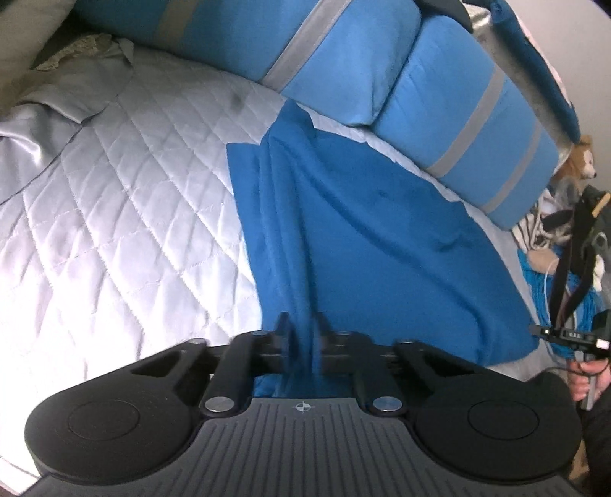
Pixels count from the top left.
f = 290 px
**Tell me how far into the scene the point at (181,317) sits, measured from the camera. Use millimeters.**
around 171 mm

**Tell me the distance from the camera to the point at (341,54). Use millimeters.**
around 364 mm

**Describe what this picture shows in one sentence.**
A black gripper is at a piece of blue fabric lying on a pale quilted cover, with blue cushions with grey stripes behind it and part of another device held in a hand at the right.

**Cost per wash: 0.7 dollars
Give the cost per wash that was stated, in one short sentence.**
The cost per wash is 0.7 dollars.

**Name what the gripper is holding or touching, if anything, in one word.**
Fabric

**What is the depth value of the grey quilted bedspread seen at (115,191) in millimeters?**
around 190 mm

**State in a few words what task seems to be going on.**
Folding or handling blue fabric

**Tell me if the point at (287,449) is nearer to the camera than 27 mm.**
nope

